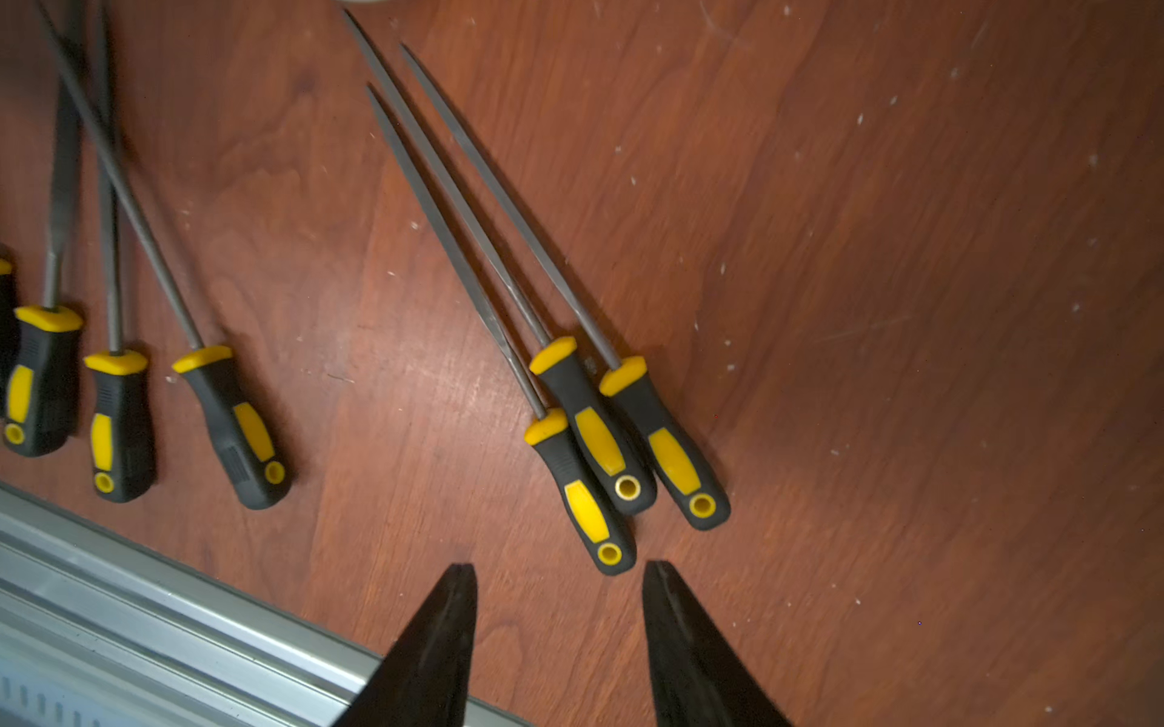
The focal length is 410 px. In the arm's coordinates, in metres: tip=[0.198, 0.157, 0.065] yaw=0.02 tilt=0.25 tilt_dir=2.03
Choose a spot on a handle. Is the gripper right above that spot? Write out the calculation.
Handle: pixel (685, 471)
Going straight down, the gripper lands at: (583, 483)
Error right in the image ≈ 0.033 m
Error up in the image ≈ 0.008 m
Image right, in the arm's axes = (cos(yaw), sin(yaw)) = (cos(0.02), sin(0.02)) = (1.000, 0.020)
Image up, in the arm's axes = (-sin(yaw), cos(yaw)) = (-0.020, 1.000)
Move = error right × image right + error up × image up = 0.033 × (1.000, 0.020) + 0.008 × (-0.020, 1.000) = (0.033, 0.009) m
Goal = tip + move = (0.198, 0.157) + (0.033, 0.009) = (0.231, 0.166) m
Length of the move = √(0.033² + 0.009²) = 0.034 m
Lined up (within 0.02 m)? 0.034 ≥ 0.02, so no
